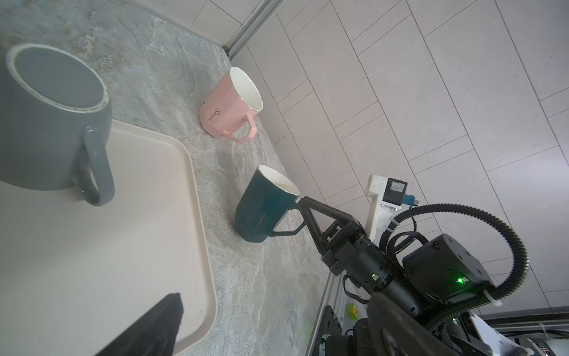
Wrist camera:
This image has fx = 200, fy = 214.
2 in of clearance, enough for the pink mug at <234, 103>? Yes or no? No
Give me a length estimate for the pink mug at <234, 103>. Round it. 5 in
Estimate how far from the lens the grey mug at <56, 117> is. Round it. 6 in
